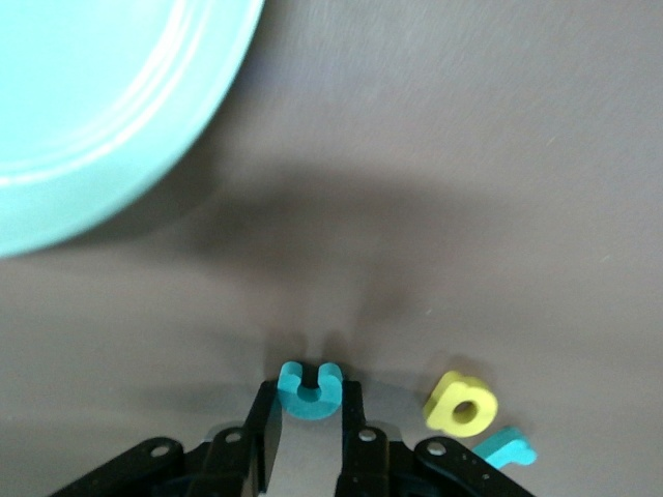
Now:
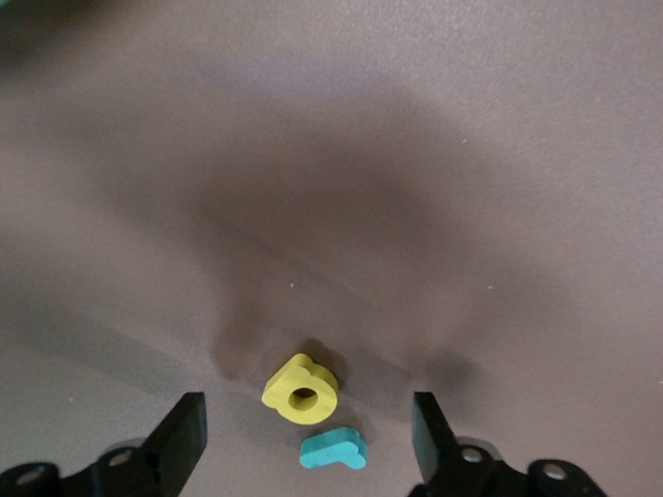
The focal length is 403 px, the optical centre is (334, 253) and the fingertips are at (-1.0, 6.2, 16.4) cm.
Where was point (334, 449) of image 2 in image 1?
[503, 452]
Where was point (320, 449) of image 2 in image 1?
[491, 455]
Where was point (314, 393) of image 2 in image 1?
[474, 403]
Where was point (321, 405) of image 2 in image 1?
[483, 412]
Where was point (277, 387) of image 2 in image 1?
[438, 409]
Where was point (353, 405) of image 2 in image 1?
[508, 405]
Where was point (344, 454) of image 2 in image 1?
[513, 453]
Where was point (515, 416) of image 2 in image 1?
out of view
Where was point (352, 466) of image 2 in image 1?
[525, 463]
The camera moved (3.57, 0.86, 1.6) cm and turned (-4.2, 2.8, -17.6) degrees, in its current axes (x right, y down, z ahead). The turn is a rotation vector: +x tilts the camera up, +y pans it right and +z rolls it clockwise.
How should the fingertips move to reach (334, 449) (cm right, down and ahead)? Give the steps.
Same point in image 1: (503, 452)
Lens distortion: small
Corrected for the turn = (503, 452) rotated by (4.2, -2.8, 17.6) degrees = (415, 450)
Disparity in x = 415 − 334 = 81 px
Pixels from centre = 415 − 334 = 81 px
Depth = (focal length × move right − pixels from centre × move ahead) / disparity = (403 × 3.57 − 81 × 1.6) / 81 = (1438.71 − 129.6) / 81 = 1309.11 / 81 = 16.2 cm
Right of the camera = (x − centre x) × depth / focal length = (334 − 334) × 16.2 / 403 = 0.0 cm
Down from the camera = (y − centre y) × depth / focal length = (449 − 253) × 16.2 / 403 = 7.9 cm
Offset = (right, down, depth) − fingertips = (0.0, 7.9, 16.2) − (-1.0, 6.2, 16.4) = (1.0, 1.7, -0.2) cm
Between the fingers? maybe
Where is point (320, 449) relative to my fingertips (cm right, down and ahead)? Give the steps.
Same point in image 1: (491, 455)
Lens distortion: small
Corrected for the turn = (491, 455) rotated by (4.2, -2.8, 17.6) degrees = (404, 450)
Disparity in x = 404 − 320 = 84 px
Pixels from centre = 404 − 334 = 70 px
Depth = (focal length × move right − pixels from centre × move ahead) / disparity = (403 × 3.57 − 70 × 1.6) / 84 = (1438.71 − 112) / 84 = 1326.71 / 84 = 15.8 cm
Right of the camera = (x − centre x) × depth / focal length = (320 − 334) × 15.8 / 403 = -0.5 cm
Down from the camera = (y − centre y) × depth / focal length = (449 − 253) × 15.8 / 403 = 7.7 cm
Offset = (right, down, depth) − fingertips = (-0.5, 7.7, 15.8) − (-1.0, 6.2, 16.4) = (0.5, 1.5, -0.6) cm
Between the fingers? maybe
